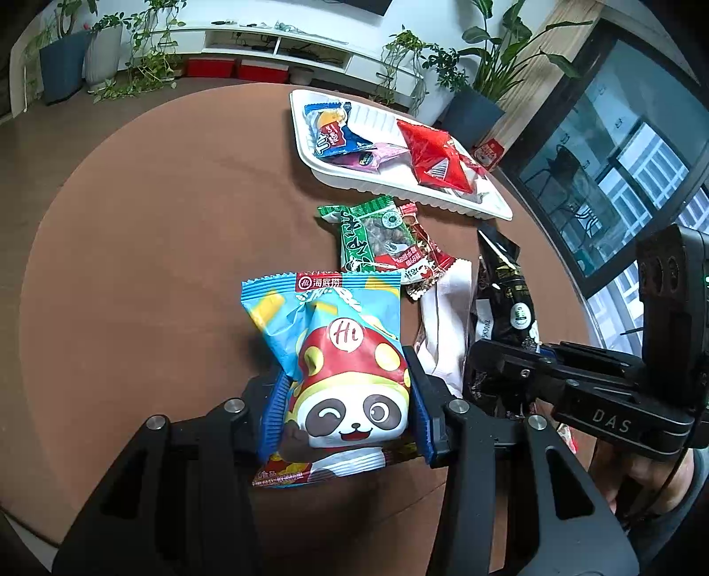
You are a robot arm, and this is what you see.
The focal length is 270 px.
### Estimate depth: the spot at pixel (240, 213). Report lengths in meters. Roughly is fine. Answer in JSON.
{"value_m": 0.16}

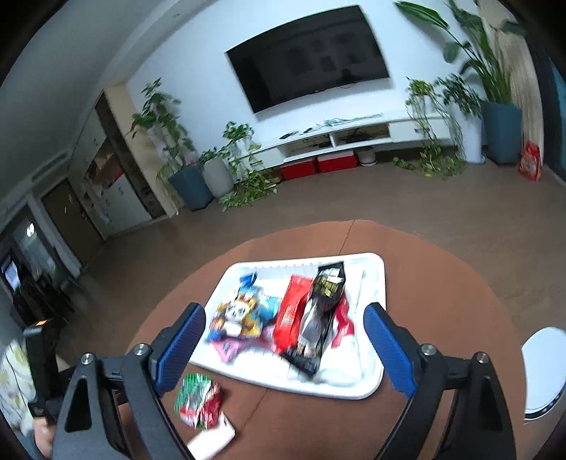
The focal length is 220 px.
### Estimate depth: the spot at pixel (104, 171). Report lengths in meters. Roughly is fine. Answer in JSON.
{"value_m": 2.43}

